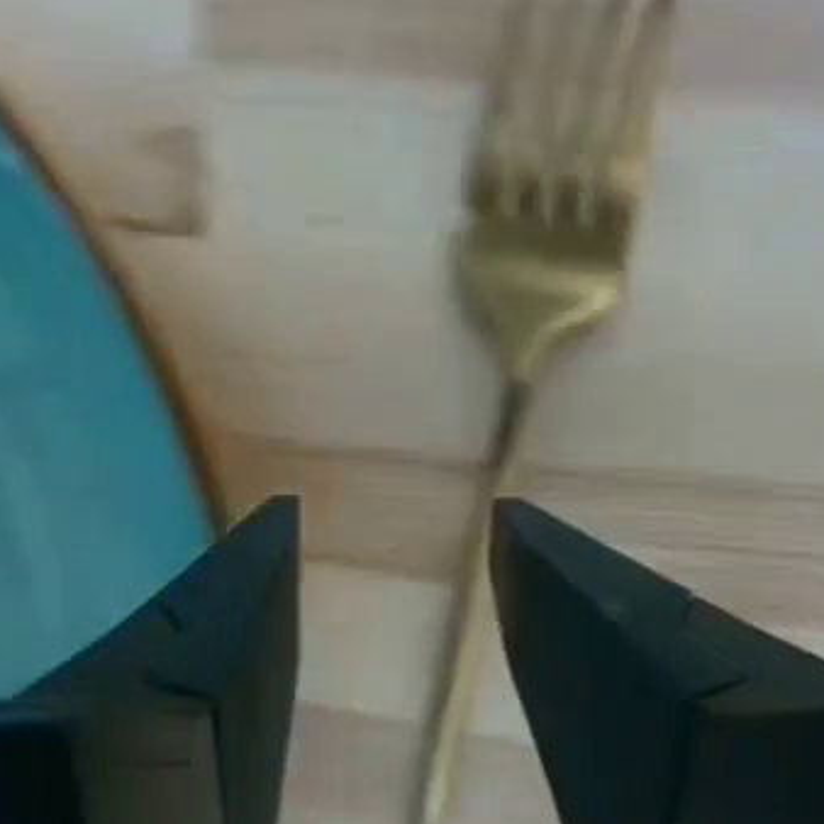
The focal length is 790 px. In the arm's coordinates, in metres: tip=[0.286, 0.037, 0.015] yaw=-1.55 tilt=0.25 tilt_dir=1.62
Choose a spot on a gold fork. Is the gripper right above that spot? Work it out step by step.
Gold fork: pixel (557, 162)
Spot straight below the gripper: (435, 469)
Offset right in the picture ≈ 0.014 m
Offset up in the picture ≈ 0.049 m
Picture right, in the arm's axes = (cos(yaw), sin(yaw)) = (cos(-1.55), sin(-1.55)) = (0.021, -1.000)
Picture up, in the arm's axes = (-sin(yaw), cos(yaw)) = (1.000, 0.021)
Move = offset right × picture right + offset up × picture up = 0.014 × (0.021, -1.000) + 0.049 × (1.000, 0.021) = (0.049, -0.013) m
New position = tip + move = (0.286, 0.037) + (0.049, -0.013) = (0.335, 0.024) m
Distance to move = √(0.049² + (-0.013)²) = 0.051 m
Lined up (within 0.02 m)? 0.051 ≥ 0.02, so no
